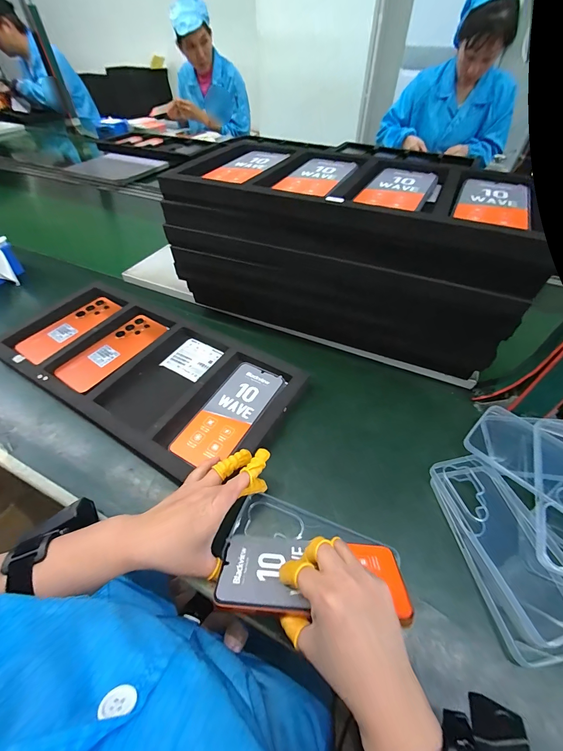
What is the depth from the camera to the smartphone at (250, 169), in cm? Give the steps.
Edge pixels: (201, 177), (289, 154)
True span across the view ~ 14.1 cm
Apparent span = sqrt((289 - 201)**2 + (177 - 154)**2) = 91 px
Focal length ~ 310 px
Depth = focal length * true span / apparent span = 310 * 14.1 / 91 = 48.0 cm
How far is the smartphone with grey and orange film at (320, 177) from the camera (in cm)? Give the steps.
Edge pixels: (272, 189), (356, 165)
True span across the view ~ 12.5 cm
Apparent span = sqrt((356 - 272)**2 + (189 - 165)**2) = 87 px
Depth = focal length * true span / apparent span = 310 * 12.5 / 87 = 44.5 cm
